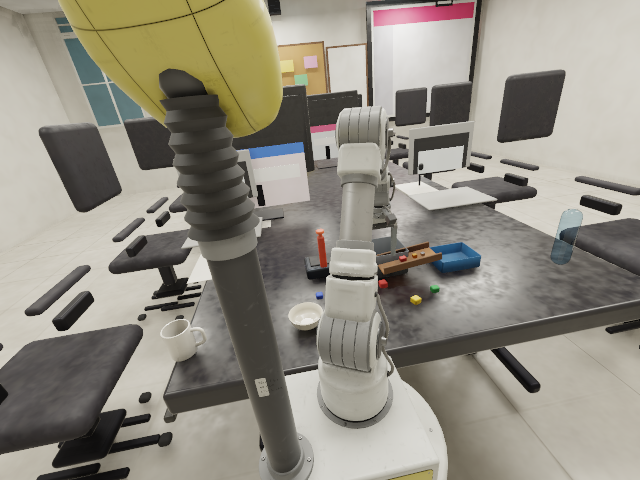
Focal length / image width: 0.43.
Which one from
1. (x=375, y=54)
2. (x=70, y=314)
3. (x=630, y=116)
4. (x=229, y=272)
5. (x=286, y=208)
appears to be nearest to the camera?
(x=229, y=272)

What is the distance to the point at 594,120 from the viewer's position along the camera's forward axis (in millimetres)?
4260

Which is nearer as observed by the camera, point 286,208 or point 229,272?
point 229,272

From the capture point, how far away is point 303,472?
45.2 centimetres

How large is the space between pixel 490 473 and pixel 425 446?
106.5 centimetres

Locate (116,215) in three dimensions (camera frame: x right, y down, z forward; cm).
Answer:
(-355.3, -42.8, 507.3)

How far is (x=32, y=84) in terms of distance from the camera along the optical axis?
16.356ft

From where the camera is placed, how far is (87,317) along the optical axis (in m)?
2.43

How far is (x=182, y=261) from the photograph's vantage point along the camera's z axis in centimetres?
204.6

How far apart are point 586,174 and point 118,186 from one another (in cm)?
607.9

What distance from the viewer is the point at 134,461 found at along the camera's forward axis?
1359mm

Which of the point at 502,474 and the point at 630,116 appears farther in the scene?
the point at 630,116

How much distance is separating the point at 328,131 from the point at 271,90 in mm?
2866

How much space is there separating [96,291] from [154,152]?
1507 mm

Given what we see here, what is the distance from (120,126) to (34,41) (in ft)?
5.78

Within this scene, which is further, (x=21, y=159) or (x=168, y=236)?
(x=21, y=159)

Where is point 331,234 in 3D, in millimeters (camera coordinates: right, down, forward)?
(61, -29, 1551)

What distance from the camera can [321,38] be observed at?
19.032 ft

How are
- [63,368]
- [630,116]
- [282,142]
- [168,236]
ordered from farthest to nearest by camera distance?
[630,116] → [168,236] → [282,142] → [63,368]

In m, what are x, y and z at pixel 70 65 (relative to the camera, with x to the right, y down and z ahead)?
(-4.626, -3.235, 5.387)

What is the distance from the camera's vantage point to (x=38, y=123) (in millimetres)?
4982

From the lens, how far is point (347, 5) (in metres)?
5.64

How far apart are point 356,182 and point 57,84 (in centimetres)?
761.0
